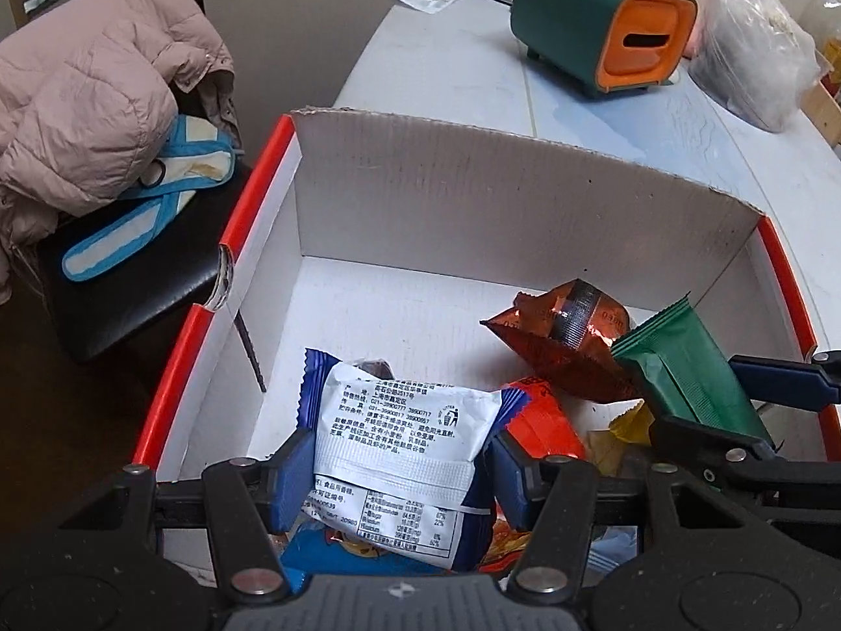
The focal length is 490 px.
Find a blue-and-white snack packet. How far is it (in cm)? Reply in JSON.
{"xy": [403, 479], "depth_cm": 14.1}
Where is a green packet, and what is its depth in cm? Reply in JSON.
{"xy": [688, 379], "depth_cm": 16.6}
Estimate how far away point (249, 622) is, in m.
0.050
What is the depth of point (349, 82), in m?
0.438
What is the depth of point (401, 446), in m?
0.145
